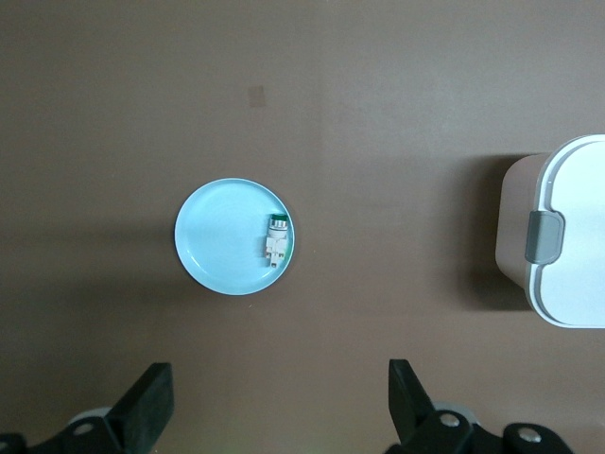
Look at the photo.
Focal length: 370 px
Find the distance between the spot at pixel (338, 35) and the camera.
53.2 cm
Is the spot at pixel (165, 371) further back in the scene than the spot at pixel (58, 354)? True or false?
false
Give me the depth of the spot at pixel (169, 298).
60.2 cm
Estimate how far the spot at pixel (338, 35) lies from the spot at pixel (212, 115) in the physical scene.
22.1 cm
What is the true 3D distance from the spot at pixel (395, 184) to the spot at pixel (169, 298)?
40.9 cm
Checking: how far is the spot at pixel (106, 182) from my camera right now?
56.6 cm
What's the straight distance from the spot at pixel (165, 371) over to the spot at pixel (106, 182)?
51.1 cm
